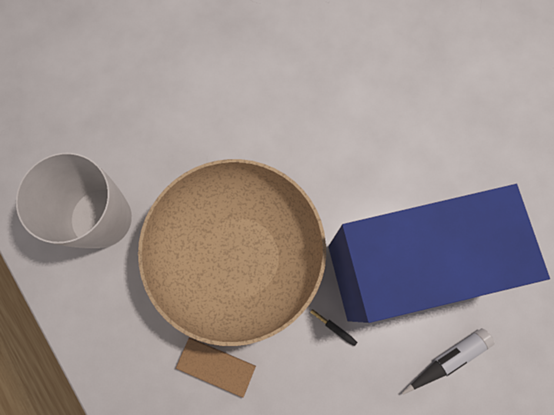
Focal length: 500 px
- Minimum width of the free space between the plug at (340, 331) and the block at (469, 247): 0.9 centimeters
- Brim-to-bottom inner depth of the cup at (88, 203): 8.6 centimeters
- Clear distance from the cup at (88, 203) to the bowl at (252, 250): 2.6 centimeters
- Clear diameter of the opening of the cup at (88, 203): 7.2 centimeters
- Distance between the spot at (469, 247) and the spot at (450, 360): 13.2 centimeters
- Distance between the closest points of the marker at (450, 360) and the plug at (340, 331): 5.6 centimeters
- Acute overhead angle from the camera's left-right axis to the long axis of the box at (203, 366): 22°
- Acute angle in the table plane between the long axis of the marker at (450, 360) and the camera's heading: 61°
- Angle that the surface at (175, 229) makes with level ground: 52°
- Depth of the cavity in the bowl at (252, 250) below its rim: 6.3 centimeters
